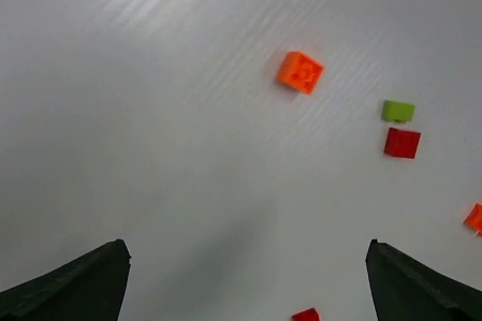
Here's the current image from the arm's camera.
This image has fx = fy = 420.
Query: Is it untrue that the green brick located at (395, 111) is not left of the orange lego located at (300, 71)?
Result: no
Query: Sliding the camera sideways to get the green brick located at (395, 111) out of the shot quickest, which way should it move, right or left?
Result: left
